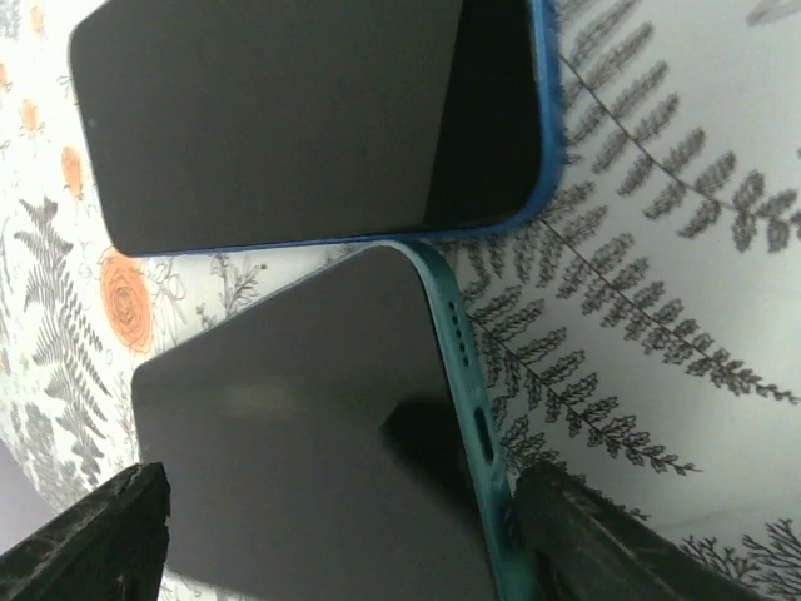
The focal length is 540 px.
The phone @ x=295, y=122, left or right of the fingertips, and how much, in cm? left: 1.0 centimeters
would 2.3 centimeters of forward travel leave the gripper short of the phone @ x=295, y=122 yes
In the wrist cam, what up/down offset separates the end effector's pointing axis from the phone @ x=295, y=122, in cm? up: 5.7 centimeters
